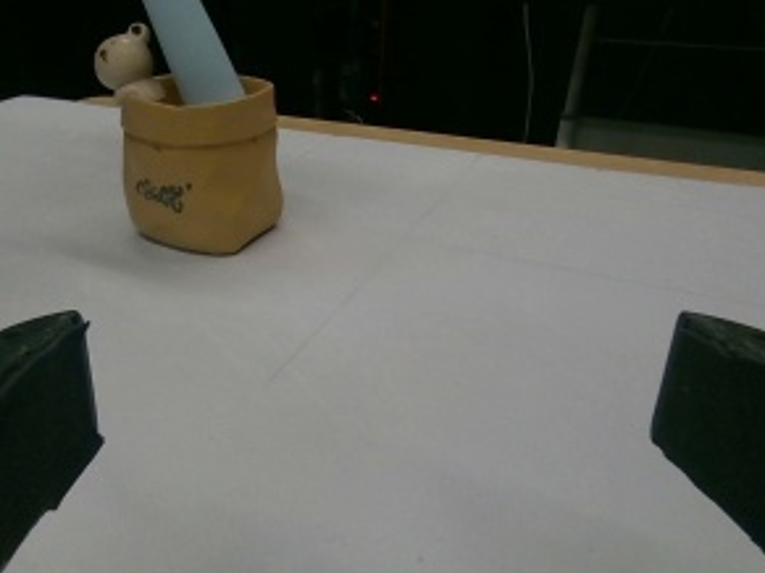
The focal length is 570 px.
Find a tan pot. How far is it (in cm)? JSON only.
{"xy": [203, 195], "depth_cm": 27.9}
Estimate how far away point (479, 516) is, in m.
0.162
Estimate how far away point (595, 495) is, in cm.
16.7
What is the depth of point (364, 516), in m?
0.164
